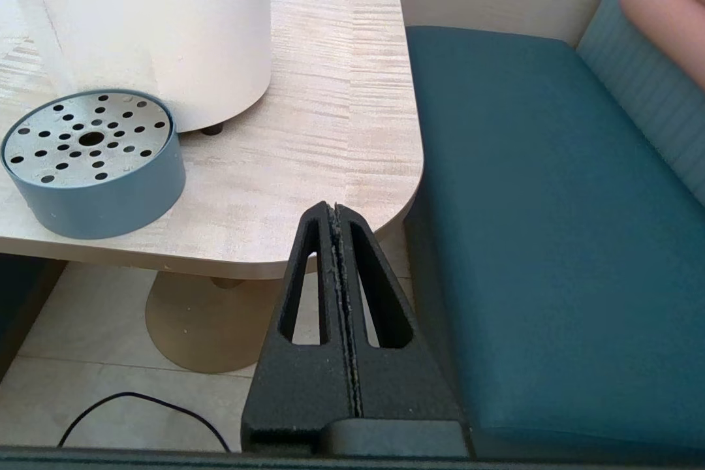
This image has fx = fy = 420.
Width across the perforated blue-grey drip tray, please. Roughly is fine. Say it as you would aloud.
Four inches

What is the true 3D distance from the teal seat cushion seen at (x=559, y=220) to the perforated blue-grey drip tray seen at (x=91, y=158)? Roughly is fine. Say it as you would aloud.
Thirty-one inches

